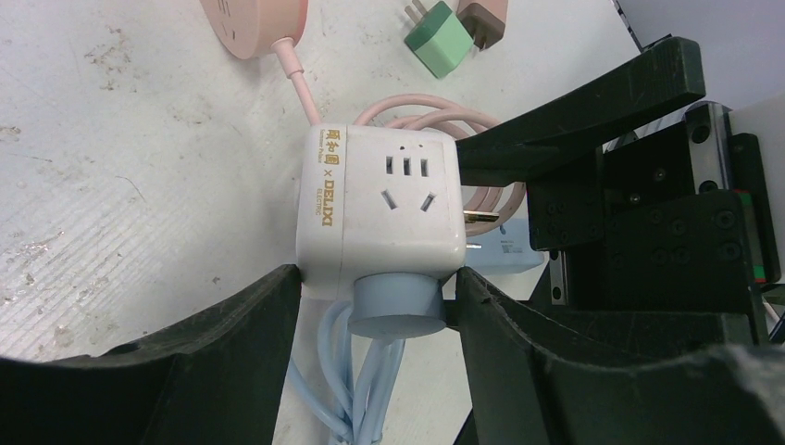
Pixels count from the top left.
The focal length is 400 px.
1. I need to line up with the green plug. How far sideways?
1.7 in to the right
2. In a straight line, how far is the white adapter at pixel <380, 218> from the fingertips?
1.0 in
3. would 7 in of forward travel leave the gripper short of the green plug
yep
